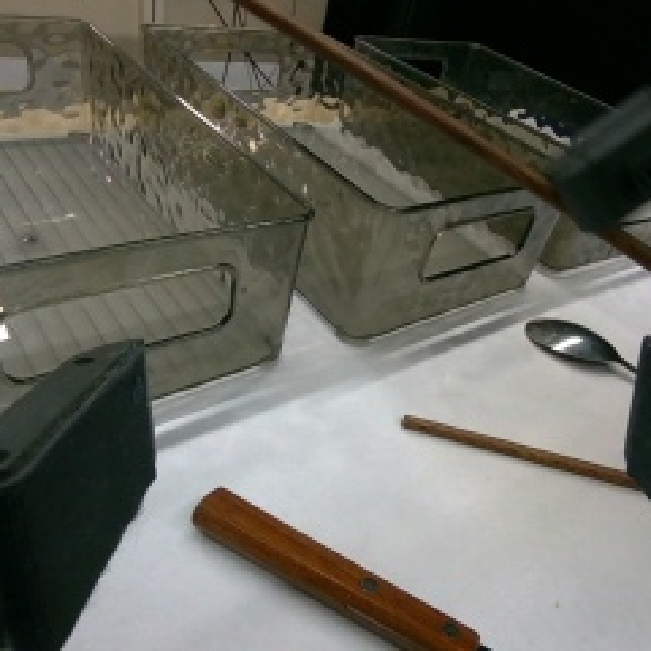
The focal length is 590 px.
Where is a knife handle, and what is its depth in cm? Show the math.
Location: (237, 524)
Endpoints: (324, 600), (346, 560)
Size in the image = sqrt((346 - 324)^2 + (600 - 560)^2) = 46 px
Real size ≈ 1.4 cm
Depth = focal length * real size / size in the image = 590 * 1.4 / 46 = 18.0 cm
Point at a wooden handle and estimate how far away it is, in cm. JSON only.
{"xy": [570, 465], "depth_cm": 25.6}
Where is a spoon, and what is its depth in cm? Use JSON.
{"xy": [562, 337], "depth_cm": 33.4}
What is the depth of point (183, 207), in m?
0.32
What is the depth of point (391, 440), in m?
0.25
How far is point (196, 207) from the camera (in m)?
0.31
